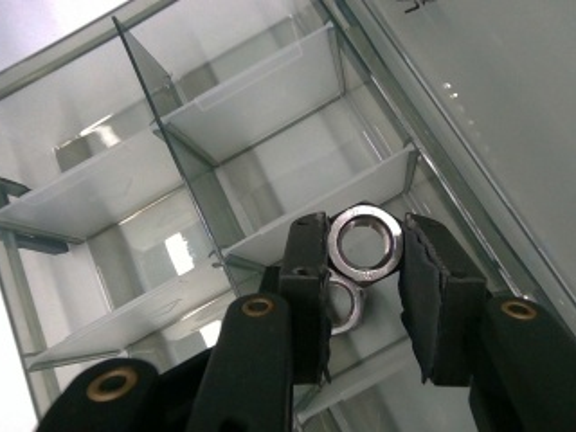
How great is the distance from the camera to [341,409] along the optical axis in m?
0.134

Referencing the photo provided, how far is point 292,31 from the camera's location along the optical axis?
17.4cm

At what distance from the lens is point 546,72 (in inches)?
5.58

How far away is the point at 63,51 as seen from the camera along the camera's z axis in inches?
5.77

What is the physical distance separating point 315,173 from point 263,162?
2.2 cm

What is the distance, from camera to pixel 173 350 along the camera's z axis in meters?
0.152

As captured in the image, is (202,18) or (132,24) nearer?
(132,24)

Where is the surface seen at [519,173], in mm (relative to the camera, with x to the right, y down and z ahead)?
(85, -16, 137)

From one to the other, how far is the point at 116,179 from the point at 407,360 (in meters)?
0.120

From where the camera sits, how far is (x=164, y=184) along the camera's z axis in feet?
0.531

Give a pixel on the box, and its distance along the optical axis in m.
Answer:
(80, 193), 0.141 m

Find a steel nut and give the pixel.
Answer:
(364,261)

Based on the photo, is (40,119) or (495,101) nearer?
(495,101)

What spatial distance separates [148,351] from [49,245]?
0.181 feet

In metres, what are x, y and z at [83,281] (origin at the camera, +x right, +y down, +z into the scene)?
(-0.084, 0.027, 0.170)

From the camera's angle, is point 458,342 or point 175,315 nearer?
point 458,342

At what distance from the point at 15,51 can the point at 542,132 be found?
0.810ft

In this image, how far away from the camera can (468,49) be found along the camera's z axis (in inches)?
5.93

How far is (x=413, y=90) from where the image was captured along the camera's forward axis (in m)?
0.152
